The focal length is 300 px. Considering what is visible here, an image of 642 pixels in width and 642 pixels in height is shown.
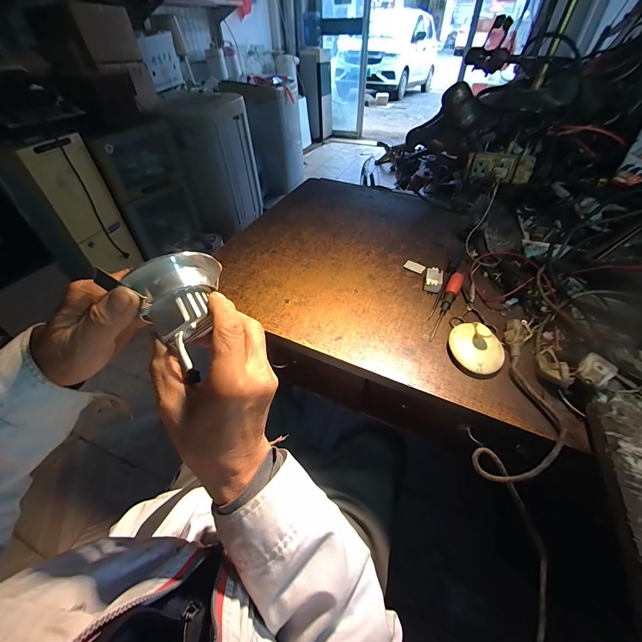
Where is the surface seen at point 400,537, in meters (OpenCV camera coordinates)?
(0.300, 0.817, 1.120)

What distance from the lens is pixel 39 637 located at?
7.80 inches

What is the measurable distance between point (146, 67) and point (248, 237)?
7.042ft

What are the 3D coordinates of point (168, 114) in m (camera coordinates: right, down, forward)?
(-0.829, -1.118, 1.613)

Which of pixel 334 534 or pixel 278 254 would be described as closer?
pixel 334 534

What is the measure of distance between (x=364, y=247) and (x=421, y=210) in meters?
0.278

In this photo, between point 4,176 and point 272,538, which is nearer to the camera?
point 272,538

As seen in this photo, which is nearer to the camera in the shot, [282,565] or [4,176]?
[282,565]

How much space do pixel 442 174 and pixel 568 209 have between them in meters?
1.908

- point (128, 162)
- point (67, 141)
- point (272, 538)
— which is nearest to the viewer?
point (272, 538)

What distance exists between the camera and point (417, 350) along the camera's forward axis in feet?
1.507

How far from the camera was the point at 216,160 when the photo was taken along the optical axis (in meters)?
1.850

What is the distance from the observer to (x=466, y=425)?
19.98 inches

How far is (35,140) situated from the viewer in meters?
1.152

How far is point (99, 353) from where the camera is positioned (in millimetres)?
230

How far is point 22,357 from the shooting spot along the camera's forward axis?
0.234 meters

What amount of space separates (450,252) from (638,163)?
39.1 centimetres

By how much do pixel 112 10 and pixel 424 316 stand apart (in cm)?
249.0

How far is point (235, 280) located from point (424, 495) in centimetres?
106.9

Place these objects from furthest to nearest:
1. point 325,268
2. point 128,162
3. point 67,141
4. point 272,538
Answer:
1. point 128,162
2. point 67,141
3. point 325,268
4. point 272,538

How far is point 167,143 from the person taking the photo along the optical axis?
1.684m

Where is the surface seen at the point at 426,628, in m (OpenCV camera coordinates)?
(0.327, 0.955, 0.922)

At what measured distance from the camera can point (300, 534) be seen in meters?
0.244
